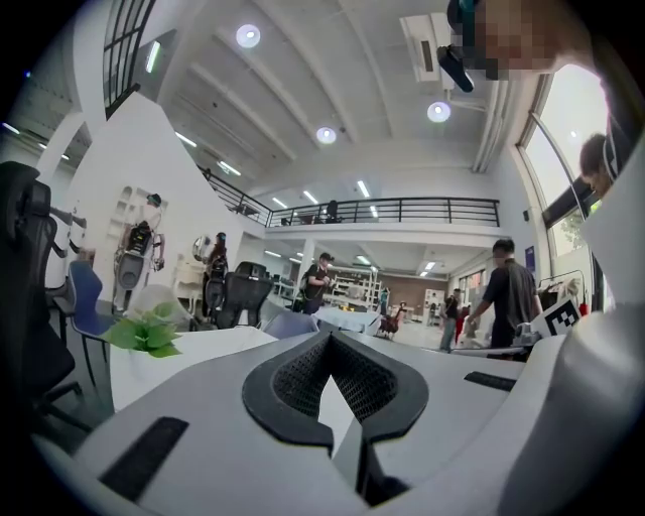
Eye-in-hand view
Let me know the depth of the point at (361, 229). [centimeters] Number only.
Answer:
373.6
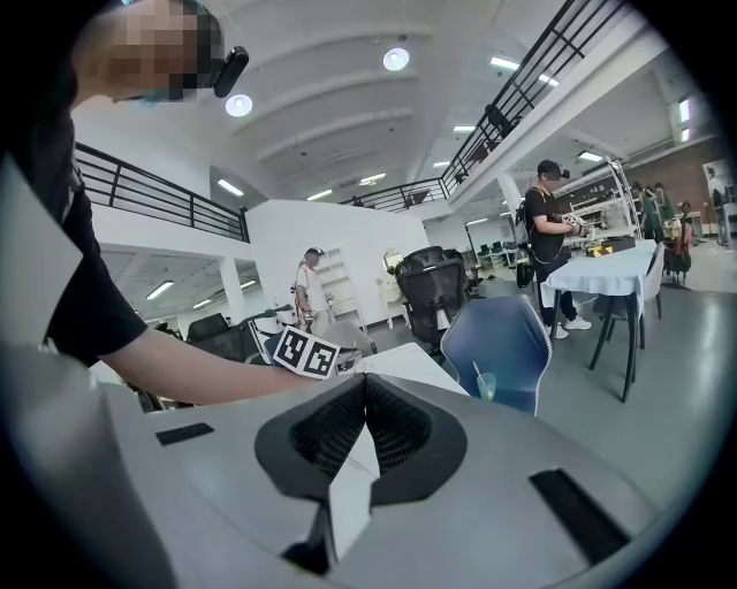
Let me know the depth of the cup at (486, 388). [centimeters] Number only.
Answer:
56.7
